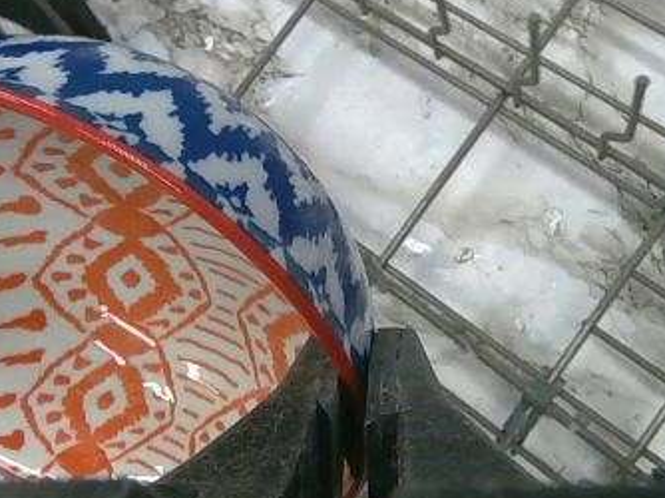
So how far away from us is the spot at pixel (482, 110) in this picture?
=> 38.4cm
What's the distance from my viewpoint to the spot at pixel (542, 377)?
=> 34.8cm
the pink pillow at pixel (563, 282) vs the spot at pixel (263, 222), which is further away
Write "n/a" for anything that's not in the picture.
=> n/a
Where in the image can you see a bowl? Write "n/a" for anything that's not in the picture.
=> (58, 281)
